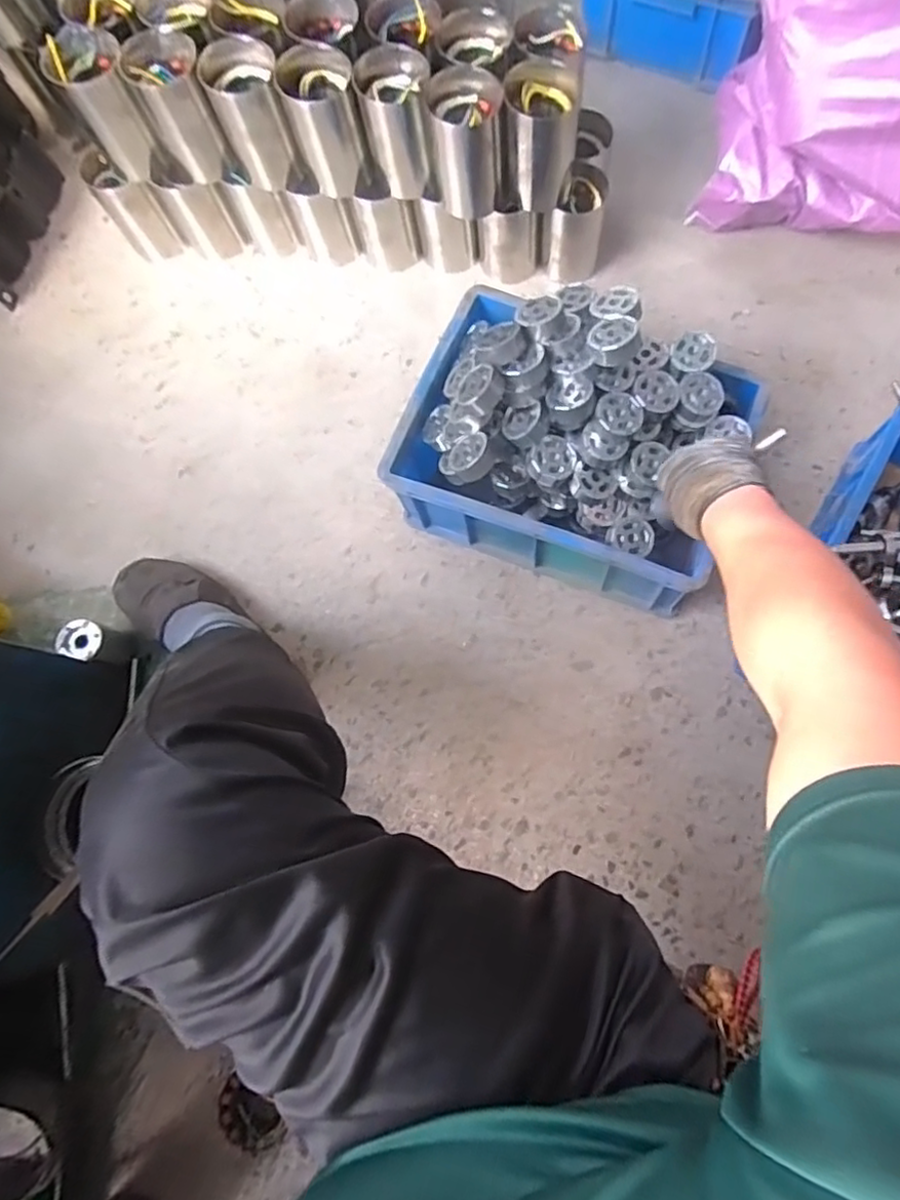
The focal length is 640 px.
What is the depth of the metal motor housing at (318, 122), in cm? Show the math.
Edges: (307, 43), (333, 198)
Physical size ≈ 20.5 cm
Size in the image = sqrt((333 - 307)^2 + (198 - 43)^2) = 157 px
Depth = focal length * physical size / size in the image = 640 * 20.5 / 157 = 83.6 cm
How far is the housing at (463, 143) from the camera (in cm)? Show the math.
Edges: (465, 65), (465, 221)
Physical size ≈ 20.1 cm
Size in the image = 221 - 65 = 156 px
Depth = focal length * physical size / size in the image = 640 * 20.1 / 156 = 82.5 cm
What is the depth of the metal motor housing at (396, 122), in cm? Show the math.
Edges: (391, 44), (393, 198)
Physical size ≈ 19.7 cm
Size in the image = sqrt((393 - 391)^2 + (198 - 44)^2) = 154 px
Depth = focal length * physical size / size in the image = 640 * 19.7 / 154 = 81.9 cm
